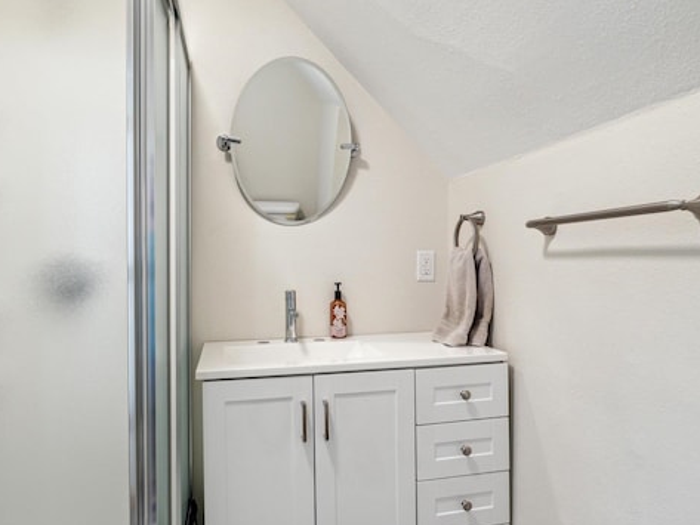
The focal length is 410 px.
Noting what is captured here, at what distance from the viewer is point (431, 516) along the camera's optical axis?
1.20m

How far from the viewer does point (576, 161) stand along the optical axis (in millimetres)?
1080

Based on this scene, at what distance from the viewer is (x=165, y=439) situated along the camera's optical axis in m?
0.98

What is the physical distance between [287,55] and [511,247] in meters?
1.10

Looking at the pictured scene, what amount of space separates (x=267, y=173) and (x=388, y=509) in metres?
1.21

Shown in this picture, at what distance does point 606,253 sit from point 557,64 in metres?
0.45

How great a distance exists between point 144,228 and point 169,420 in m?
0.58

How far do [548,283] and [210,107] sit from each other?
129 cm

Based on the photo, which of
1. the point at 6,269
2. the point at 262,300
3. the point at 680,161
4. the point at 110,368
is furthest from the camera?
the point at 262,300

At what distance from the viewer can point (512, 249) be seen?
1.33 m

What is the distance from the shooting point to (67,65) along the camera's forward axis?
66cm

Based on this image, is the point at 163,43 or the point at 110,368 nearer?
the point at 110,368

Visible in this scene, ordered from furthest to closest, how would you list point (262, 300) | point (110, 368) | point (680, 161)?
point (262, 300)
point (680, 161)
point (110, 368)

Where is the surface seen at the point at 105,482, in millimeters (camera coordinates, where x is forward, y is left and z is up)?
(681, 425, -384)

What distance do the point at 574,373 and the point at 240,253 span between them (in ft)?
3.73

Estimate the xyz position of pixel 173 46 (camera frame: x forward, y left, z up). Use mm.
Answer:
(1219, 521, 634)

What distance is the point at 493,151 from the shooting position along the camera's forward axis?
137cm

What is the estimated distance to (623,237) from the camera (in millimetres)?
939

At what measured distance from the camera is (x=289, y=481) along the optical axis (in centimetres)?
111

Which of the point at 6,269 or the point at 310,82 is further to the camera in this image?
the point at 310,82

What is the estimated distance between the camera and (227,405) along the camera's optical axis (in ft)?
3.52

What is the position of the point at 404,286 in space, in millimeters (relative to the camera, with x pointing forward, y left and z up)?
(1687, -222, -100)

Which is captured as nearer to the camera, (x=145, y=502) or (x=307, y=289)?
(x=145, y=502)
